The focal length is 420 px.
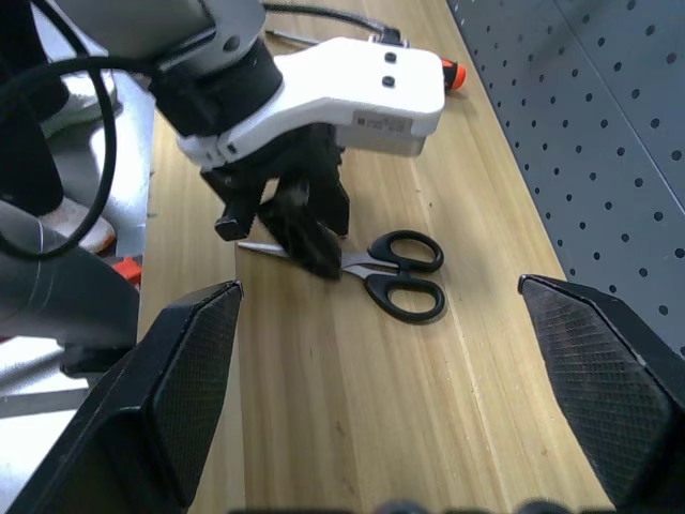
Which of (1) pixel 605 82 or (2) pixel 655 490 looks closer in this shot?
(2) pixel 655 490

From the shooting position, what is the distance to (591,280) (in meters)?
0.32

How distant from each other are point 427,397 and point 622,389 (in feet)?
0.65

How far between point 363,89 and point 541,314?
119 millimetres

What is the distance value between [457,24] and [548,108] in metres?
0.18

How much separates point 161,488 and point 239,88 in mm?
143

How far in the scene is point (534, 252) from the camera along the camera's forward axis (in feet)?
1.05

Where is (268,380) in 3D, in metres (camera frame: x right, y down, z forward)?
(-0.040, 0.072, 0.244)

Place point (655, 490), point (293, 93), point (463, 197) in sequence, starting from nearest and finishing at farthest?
point (655, 490)
point (293, 93)
point (463, 197)

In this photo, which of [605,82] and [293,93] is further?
[605,82]

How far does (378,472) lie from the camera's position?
23.2cm

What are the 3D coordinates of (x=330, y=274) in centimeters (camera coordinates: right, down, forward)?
(-0.4, 1.2, 27.5)

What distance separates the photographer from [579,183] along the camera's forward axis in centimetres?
31.8

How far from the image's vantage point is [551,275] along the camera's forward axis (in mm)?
314

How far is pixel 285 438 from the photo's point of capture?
23.2 cm

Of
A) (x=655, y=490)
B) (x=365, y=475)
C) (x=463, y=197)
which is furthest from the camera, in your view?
(x=463, y=197)

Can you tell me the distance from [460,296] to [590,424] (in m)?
0.22

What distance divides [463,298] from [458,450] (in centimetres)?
9.9

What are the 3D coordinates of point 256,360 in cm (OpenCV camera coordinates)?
(-4.8, 6.1, 24.8)

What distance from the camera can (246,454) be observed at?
0.23 meters

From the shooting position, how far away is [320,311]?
0.27 meters

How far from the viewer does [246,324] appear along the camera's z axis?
25.7cm

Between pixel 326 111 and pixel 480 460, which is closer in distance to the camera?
pixel 326 111
